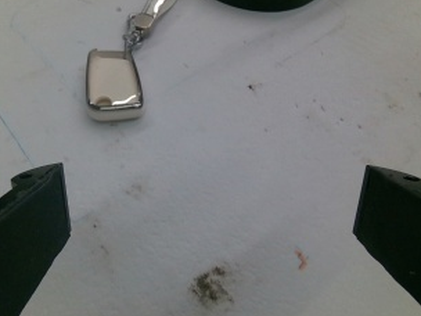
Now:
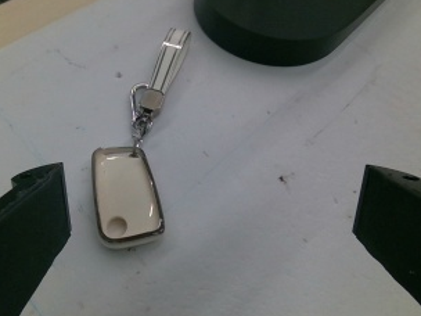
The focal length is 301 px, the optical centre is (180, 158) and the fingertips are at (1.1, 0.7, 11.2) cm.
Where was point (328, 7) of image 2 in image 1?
out of view
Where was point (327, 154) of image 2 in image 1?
[293, 73]
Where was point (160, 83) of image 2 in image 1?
[152, 10]
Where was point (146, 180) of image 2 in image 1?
[132, 77]
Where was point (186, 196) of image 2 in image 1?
[165, 93]
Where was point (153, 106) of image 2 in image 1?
[143, 24]
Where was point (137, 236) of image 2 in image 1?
[120, 108]
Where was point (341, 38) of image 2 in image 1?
out of view
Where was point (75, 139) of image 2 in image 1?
[76, 48]
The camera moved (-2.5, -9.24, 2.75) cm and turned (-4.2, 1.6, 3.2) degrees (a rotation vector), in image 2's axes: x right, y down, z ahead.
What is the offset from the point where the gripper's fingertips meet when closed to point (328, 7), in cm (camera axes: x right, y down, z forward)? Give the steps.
Match in image 1: out of view, so can't triangulate
Estimated depth ≈ 26.0 cm
Right of the camera ≈ 13.0 cm
Down from the camera ≈ -13.2 cm
Offset = (right, down, depth) − fingertips = (13.0, -13.2, 26.0) − (1.1, 0.7, 11.2) = (11.9, -13.9, 14.8) cm
Between the fingers? no
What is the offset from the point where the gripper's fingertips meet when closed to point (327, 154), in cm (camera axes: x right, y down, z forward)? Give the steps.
Match in image 1: (293, 73)
Lens distortion: small
Without the rotation = (293, 73) rotated by (4.2, -1.6, -3.2) degrees = (281, 44)
Disparity in y = 44 − 154 = -110 px
Pixels from centre = 44 − 158 = -114 px
Depth = (focal length × move down − pixels from centre × move ahead) / disparity = (301 × (-9.24) − (-114) × 2.75) / (-110) = (-2781.24 − (-313.5)) / (-110) = -2467.74 / (-110) = 22.4 cm
Right of the camera = (x − centre x) × depth / focal length = (327 − 180) × 22.4 / 301 = 10.9 cm
Down from the camera = (y − centre y) × depth / focal length = (154 − 158) × 22.4 / 301 = -0.3 cm
Offset = (right, down, depth) − fingertips = (10.9, -0.3, 22.4) − (1.1, 0.7, 11.2) = (9.8, -1.0, 11.2) cm
Between the fingers? no
